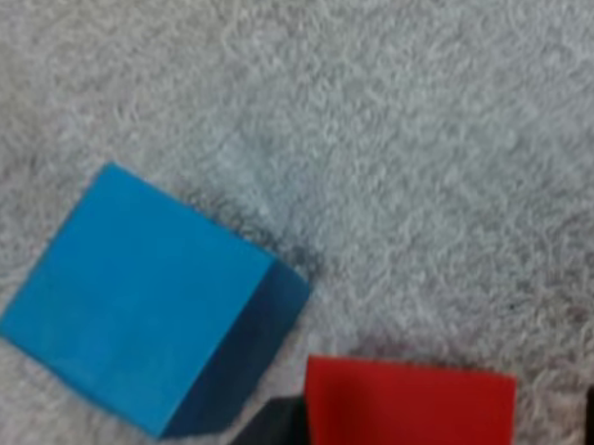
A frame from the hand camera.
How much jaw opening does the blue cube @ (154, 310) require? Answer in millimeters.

approx. 51 millimeters

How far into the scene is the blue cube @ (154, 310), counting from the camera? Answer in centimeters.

approx. 14.2 centimeters

